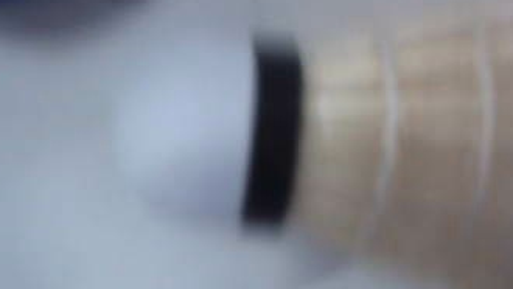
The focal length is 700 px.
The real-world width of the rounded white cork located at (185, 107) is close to 2.3 cm.
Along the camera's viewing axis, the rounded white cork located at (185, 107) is 11.4 cm out.
